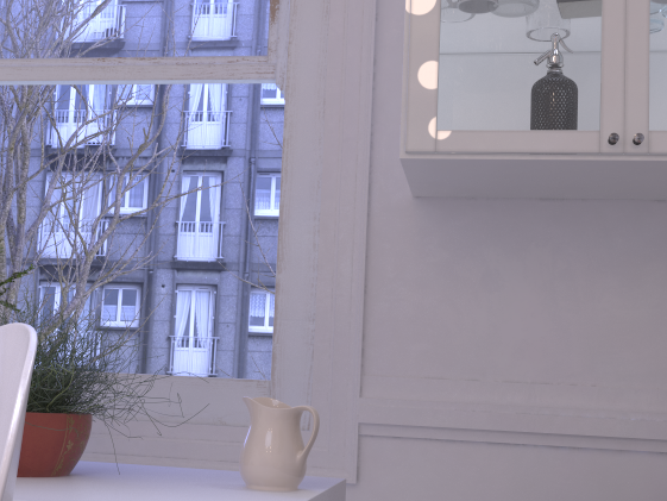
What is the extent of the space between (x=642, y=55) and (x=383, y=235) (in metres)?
0.70

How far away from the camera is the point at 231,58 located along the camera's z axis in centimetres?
266

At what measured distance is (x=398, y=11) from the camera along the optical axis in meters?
2.47

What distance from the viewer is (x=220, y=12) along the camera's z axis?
270 cm

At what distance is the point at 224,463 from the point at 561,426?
75 centimetres

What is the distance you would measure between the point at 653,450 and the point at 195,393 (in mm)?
1019

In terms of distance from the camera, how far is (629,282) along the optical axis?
232 centimetres

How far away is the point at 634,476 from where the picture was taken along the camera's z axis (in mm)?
2260

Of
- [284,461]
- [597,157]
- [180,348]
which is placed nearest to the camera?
[284,461]

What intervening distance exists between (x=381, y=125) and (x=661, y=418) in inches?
34.8

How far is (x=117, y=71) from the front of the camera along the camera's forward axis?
8.84ft

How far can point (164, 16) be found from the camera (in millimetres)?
2717

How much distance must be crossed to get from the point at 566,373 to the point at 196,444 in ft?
2.75

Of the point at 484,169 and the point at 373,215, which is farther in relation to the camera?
the point at 373,215

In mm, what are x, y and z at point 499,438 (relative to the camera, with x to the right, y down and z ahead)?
(359, 406, 2298)

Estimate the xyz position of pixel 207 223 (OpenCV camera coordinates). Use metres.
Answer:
(-0.72, -0.15, 5.95)

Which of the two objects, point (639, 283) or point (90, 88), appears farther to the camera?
point (90, 88)

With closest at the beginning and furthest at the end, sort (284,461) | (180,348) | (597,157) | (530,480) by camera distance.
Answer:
(284,461) → (597,157) → (530,480) → (180,348)

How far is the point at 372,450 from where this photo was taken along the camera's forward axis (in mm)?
2344

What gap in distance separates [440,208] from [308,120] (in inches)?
15.1

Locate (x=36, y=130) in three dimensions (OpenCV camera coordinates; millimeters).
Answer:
(-1761, -712, 6175)

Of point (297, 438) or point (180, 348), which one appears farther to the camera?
point (180, 348)

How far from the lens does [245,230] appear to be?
233 inches
